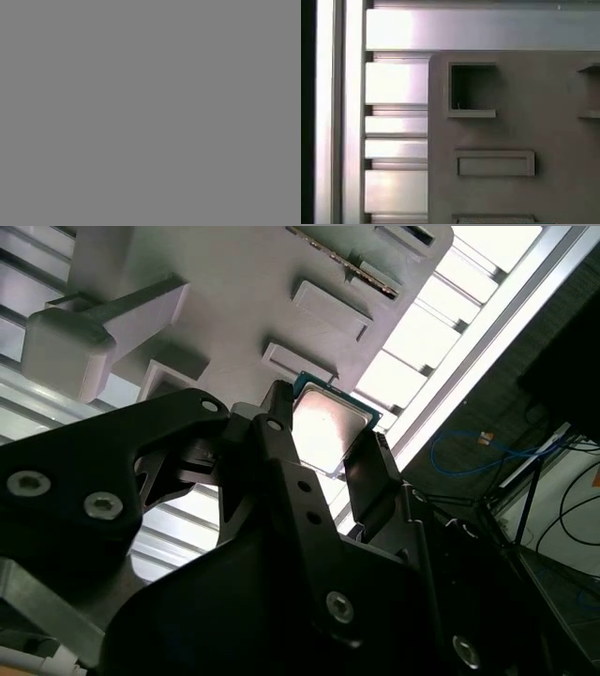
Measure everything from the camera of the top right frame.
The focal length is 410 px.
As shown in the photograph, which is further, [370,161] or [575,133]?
[370,161]

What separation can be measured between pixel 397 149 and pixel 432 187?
0.124 feet

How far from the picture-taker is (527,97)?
0.967ft

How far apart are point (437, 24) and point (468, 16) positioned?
0.078ft

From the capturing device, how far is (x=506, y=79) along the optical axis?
0.30 m

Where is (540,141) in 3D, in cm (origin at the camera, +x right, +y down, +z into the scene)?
(6.5, 2.1, 29.4)

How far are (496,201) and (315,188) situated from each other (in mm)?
133

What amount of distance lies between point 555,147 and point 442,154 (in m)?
0.08

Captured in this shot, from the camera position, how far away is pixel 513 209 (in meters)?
0.30

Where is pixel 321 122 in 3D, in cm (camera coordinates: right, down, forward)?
(-9.5, 0.7, 31.1)

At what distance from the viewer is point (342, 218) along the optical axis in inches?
12.41

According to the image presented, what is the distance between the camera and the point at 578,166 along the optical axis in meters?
0.29

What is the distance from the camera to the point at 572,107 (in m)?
0.29

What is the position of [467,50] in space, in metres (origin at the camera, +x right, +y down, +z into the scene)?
(0.013, -0.046, 0.302)

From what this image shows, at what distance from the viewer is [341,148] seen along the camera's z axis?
0.32 meters

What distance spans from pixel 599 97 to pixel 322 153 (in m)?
0.21

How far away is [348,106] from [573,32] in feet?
0.58

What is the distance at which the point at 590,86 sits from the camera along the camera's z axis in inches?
11.46

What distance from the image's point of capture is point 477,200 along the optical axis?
297 millimetres
